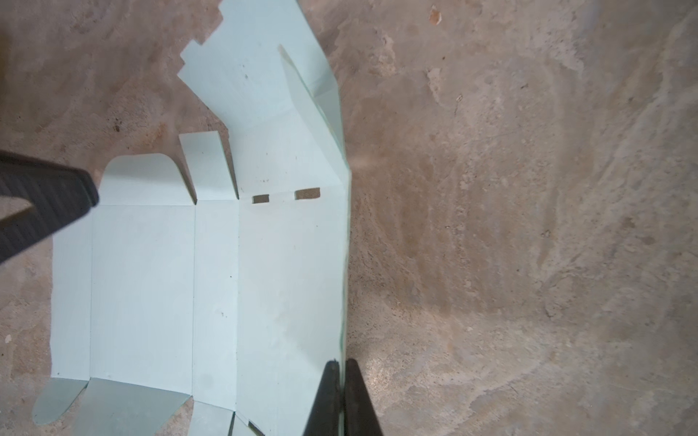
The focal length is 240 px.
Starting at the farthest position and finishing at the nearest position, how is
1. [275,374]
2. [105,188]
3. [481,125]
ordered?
[105,188], [481,125], [275,374]

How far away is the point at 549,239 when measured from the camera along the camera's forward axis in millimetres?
150

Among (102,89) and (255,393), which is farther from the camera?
(102,89)

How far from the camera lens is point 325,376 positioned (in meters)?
0.084

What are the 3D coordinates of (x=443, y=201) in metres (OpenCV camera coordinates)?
(0.071, -0.021, 0.162)

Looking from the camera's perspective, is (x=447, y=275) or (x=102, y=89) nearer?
(x=447, y=275)

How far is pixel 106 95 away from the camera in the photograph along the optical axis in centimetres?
21.3

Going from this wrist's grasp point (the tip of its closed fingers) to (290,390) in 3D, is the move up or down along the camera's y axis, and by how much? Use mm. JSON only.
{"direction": "down", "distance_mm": 25}

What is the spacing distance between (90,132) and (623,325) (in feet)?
1.357

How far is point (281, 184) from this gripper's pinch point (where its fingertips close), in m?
0.096

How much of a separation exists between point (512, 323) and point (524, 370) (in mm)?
27

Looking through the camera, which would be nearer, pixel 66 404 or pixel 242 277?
pixel 242 277

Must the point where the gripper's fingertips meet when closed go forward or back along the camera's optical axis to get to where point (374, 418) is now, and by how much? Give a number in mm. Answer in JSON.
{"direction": "back", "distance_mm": 28}

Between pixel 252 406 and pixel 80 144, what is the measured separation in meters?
0.257

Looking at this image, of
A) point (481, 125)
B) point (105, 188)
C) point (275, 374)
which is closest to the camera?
point (275, 374)

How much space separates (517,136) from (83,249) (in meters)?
0.337

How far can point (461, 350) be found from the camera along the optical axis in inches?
6.26

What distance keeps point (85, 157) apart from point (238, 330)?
20.6cm

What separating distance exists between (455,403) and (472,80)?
19.6cm

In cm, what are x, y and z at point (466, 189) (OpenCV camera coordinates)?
(8.5, -2.7, 15.9)

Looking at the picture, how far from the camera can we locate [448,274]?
0.161 metres

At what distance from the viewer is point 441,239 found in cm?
16.2

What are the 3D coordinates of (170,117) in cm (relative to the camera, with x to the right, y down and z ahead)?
(-13.5, -9.0, 20.0)

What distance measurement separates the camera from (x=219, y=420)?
171 millimetres

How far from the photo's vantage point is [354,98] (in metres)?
0.173

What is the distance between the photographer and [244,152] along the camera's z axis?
6.29 inches

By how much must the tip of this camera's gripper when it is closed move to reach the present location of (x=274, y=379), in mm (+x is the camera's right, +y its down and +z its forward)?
(-33, 25, 42)
